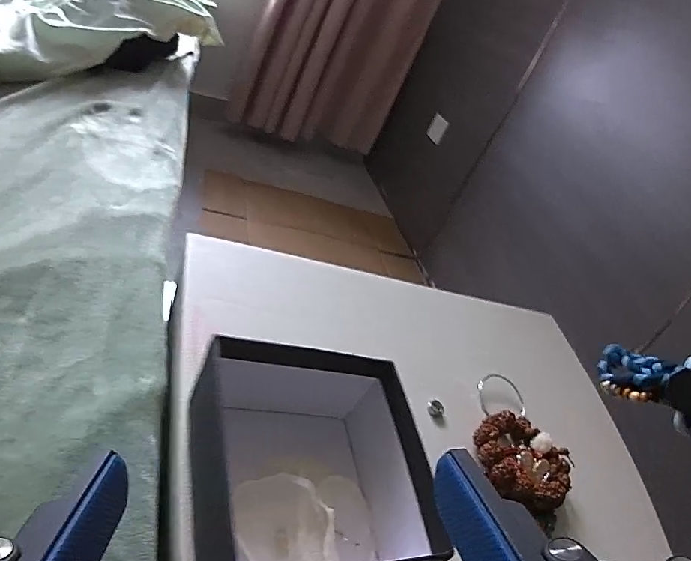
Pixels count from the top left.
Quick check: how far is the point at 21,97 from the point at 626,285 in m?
About 1.037 meters
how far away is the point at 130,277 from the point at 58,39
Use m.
About 0.469 meters
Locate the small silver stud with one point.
436,406
